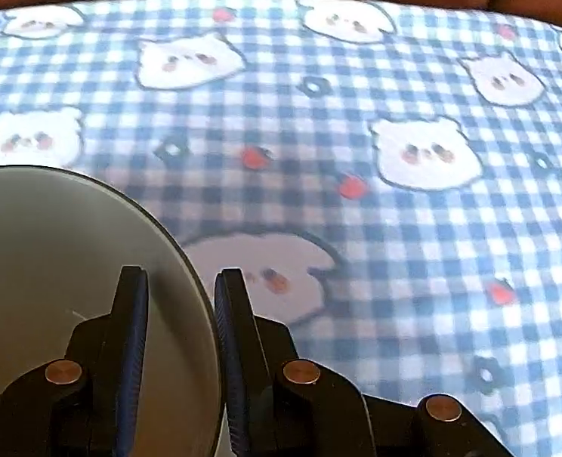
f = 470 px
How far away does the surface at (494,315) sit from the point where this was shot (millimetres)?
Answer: 313mm
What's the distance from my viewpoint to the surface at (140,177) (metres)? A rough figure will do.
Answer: 0.34m
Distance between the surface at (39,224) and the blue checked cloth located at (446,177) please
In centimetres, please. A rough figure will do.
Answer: 33cm
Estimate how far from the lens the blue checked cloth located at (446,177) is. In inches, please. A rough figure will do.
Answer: 15in
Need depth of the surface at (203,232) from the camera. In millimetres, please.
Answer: 322mm
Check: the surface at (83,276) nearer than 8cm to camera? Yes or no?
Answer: no
